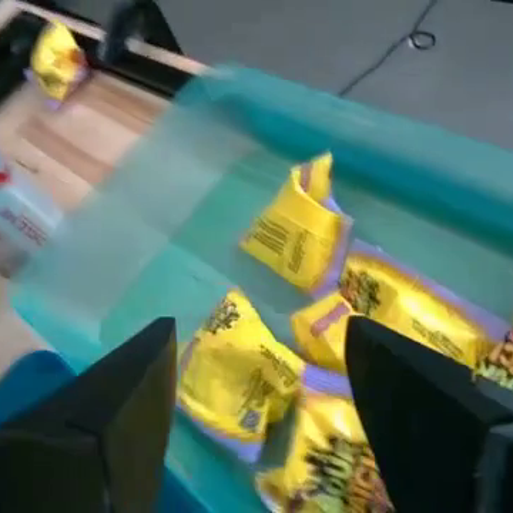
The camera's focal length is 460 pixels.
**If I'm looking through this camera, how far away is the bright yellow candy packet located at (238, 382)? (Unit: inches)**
9.3 in or so.

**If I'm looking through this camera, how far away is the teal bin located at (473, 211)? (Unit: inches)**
9.3 in or so.

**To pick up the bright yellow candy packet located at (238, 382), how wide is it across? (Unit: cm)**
I'd put it at 6.2 cm.

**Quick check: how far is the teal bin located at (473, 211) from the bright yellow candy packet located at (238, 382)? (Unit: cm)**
I get 14.9 cm.

